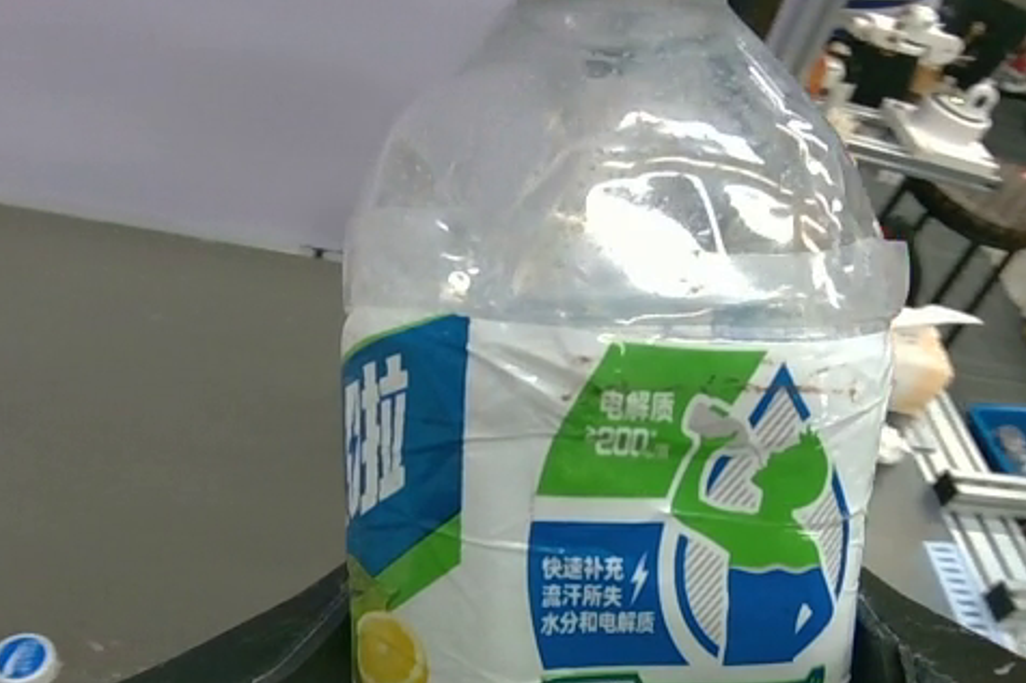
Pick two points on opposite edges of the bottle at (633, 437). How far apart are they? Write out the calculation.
Actual span ~ 5.5 cm
Edges: (345, 437), (878, 437)
Span in the image = 878 - 345 = 533 px
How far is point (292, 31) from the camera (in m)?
0.674
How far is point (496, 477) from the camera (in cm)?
7.8
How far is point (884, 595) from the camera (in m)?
0.108
